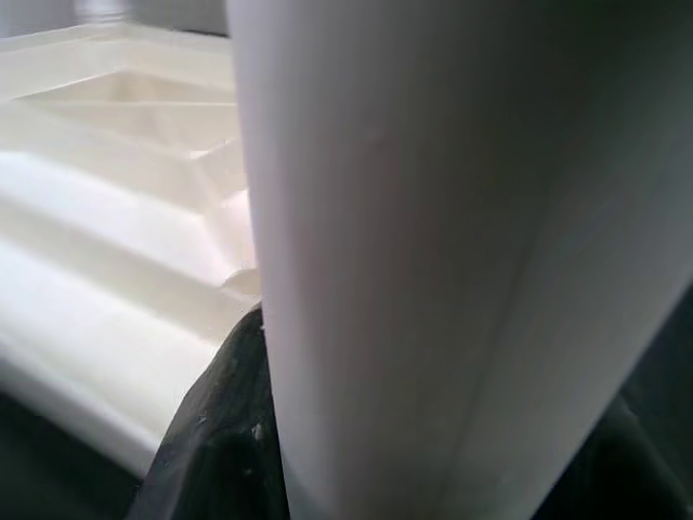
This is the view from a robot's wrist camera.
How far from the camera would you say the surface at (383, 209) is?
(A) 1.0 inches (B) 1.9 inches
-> (B) 1.9 inches
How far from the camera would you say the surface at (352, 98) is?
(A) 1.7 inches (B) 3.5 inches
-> (A) 1.7 inches
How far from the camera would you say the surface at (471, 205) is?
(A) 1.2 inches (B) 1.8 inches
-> (B) 1.8 inches
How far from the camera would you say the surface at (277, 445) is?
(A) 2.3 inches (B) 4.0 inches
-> (A) 2.3 inches
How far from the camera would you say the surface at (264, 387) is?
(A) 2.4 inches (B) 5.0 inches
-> (A) 2.4 inches
